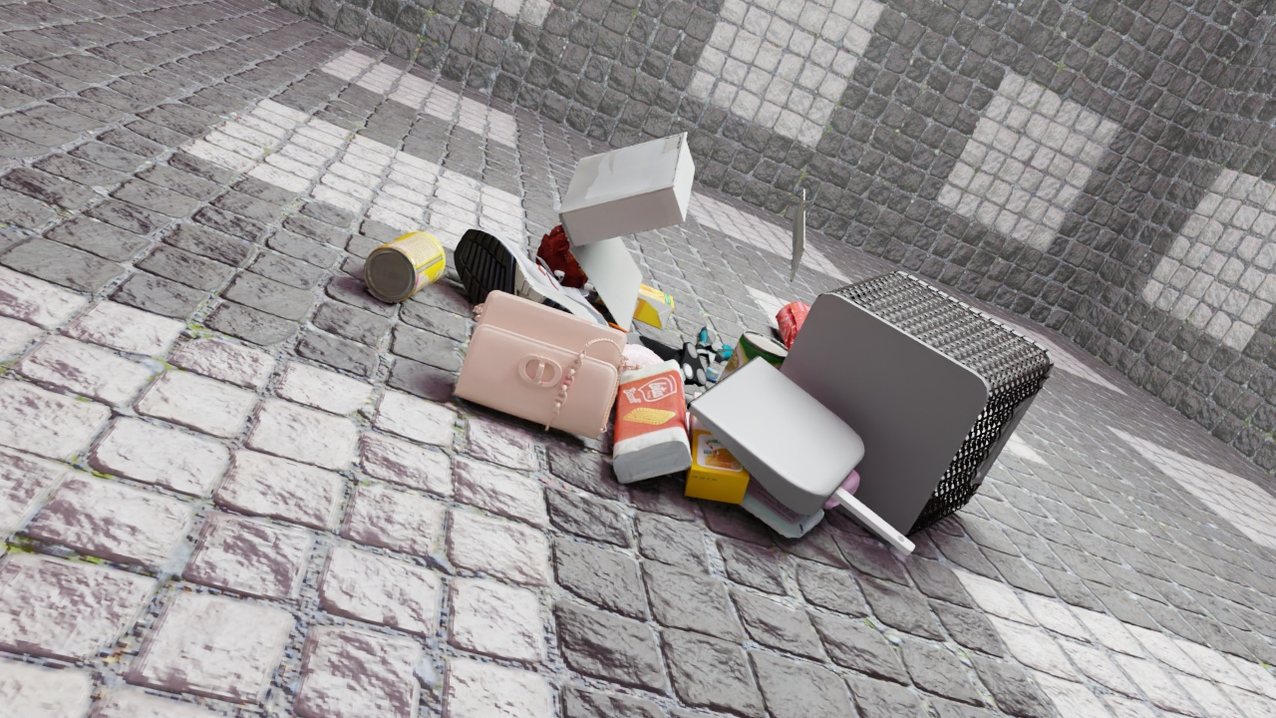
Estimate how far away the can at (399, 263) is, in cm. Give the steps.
Opposite edges: (366, 287), (442, 246)
Actual size ≈ 10.3 cm
Apparent size = √((442 − 366)² + (287 − 246)²) = 86 px
Focal length ≈ 910 px
Depth = focal length × actual size ÷ apparent size = 910 × 10.3 ÷ 86 = 109.0 cm
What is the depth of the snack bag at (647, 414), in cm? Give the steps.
Opposite edges: (646, 368), (654, 477)
Actual size ≈ 11.9 cm
Apparent size = √((654 − 646)² + (477 − 368)²) = 109 px
Depth = focal length × actual size ÷ apparent size = 910 × 11.9 ÷ 109 = 99.3 cm
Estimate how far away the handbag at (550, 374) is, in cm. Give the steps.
Opposite edges: (468, 342), (616, 389)
Actual size ≈ 16.8 cm
Apparent size = √((616 − 468)² + (389 − 342)²) = 155 px
Depth = focal length × actual size ÷ apparent size = 910 × 16.8 ÷ 155 = 98.6 cm
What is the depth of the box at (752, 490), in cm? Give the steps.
Opposite edges: (688, 418), (824, 515)
Actual size ≈ 18.4 cm
Apparent size = √((824 − 688)² + (515 − 418)²) = 167 px
Depth = focal length × actual size ÷ apparent size = 910 × 18.4 ÷ 167 = 100.3 cm
